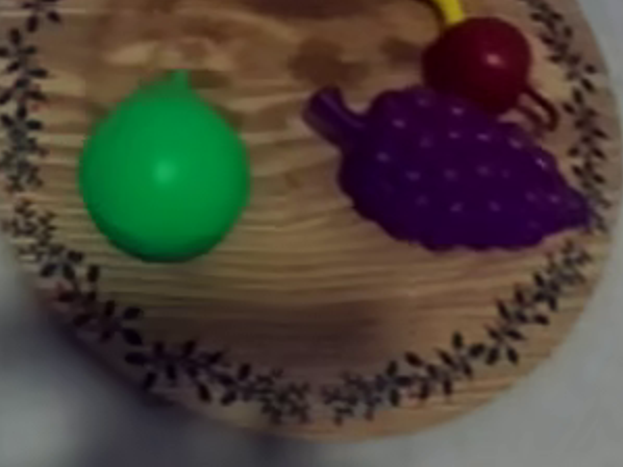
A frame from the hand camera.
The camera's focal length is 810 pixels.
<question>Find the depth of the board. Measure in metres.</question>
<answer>Measured from the camera, the board is 0.336 m away.</answer>
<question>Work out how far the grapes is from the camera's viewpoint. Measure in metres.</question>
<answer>In this image, the depth of the grapes is roughly 0.310 m.</answer>
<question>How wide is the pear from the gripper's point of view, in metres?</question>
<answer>The real width of the pear is roughly 0.060 m.</answer>
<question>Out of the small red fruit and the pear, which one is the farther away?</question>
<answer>When the small red fruit and the pear are compared by camera distance, the farther is the small red fruit.</answer>
